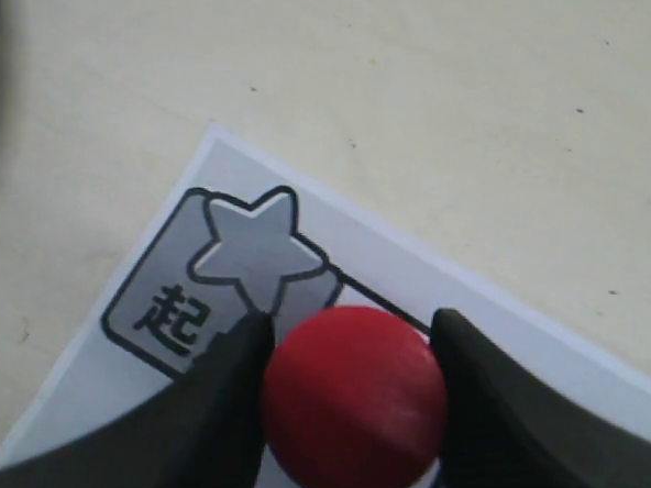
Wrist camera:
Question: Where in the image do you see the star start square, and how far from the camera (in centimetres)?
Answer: (253, 247), 15.8cm

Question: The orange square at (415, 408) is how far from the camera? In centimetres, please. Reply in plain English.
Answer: I can't find the orange square in this picture.

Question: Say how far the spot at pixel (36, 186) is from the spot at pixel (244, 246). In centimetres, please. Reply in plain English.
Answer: About 6.4cm, straight-line.

